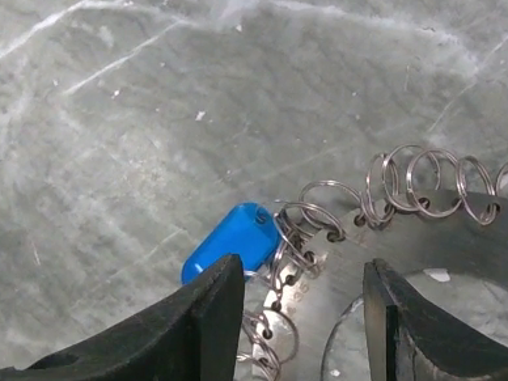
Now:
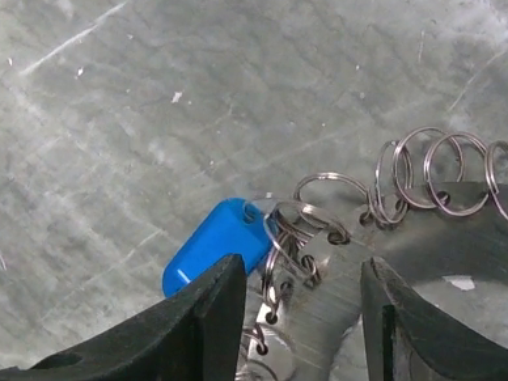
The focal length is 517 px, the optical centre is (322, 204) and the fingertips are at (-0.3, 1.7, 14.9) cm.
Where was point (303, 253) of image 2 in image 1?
[305, 249]
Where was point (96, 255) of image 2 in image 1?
[122, 252]
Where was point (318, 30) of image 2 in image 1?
[322, 63]
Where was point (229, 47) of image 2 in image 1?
[246, 75]
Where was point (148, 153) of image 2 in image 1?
[173, 163]
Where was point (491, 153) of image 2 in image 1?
[462, 166]
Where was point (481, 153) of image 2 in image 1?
[454, 166]
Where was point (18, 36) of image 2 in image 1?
[64, 61]
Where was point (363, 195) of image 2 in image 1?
[356, 200]
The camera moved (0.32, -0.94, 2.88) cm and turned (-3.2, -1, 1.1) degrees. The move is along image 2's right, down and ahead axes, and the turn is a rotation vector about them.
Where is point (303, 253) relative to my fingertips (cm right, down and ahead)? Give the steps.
Same point in image 1: (305, 249)
Lens distortion: small
Corrected for the turn = (305, 249) rotated by (3.2, 1, -1.1) degrees = (315, 220)
Disparity in y = 220 - 253 = -33 px
Pixels from centre = 220 - 204 = 16 px
Depth = (focal length * move down - pixels from centre * move ahead) / disparity = (517 * (-0.94) - 16 * 2.88) / (-33) = (-485.98 - 46.08) / (-33) = -532.06 / (-33) = 16.1 cm
Right of the camera = (x - centre x) * depth / focal length = (303 - 322) * 16.1 / 517 = -0.6 cm
Down from the camera = (y - centre y) * depth / focal length = (253 - 204) * 16.1 / 517 = 1.5 cm
From the fingertips = (right, down, depth) - fingertips = (-0.6, 1.5, 16.1) - (-0.3, 1.7, 14.9) = (-0.3, -0.2, 1.2) cm
Between the fingers? maybe
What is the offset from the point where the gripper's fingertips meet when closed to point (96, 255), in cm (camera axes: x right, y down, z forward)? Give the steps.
Same point in image 1: (122, 252)
Lens distortion: small
Corrected for the turn = (122, 252) rotated by (3.2, 1, -1.1) degrees = (134, 226)
Disparity in x = 134 - 96 = 38 px
Pixels from centre = 134 - 322 = -188 px
Depth = (focal length * move right - pixels from centre * move ahead) / disparity = (517 * 0.32 - (-188) * 2.88) / 38 = (165.44 - (-541.44)) / 38 = 706.88 / 38 = 18.6 cm
Right of the camera = (x - centre x) * depth / focal length = (96 - 322) * 18.6 / 517 = -8.1 cm
Down from the camera = (y - centre y) * depth / focal length = (255 - 204) * 18.6 / 517 = 1.8 cm
From the fingertips = (right, down, depth) - fingertips = (-8.1, 1.8, 18.6) - (-0.3, 1.7, 14.9) = (-7.8, 0.1, 3.7) cm
Between the fingers? no
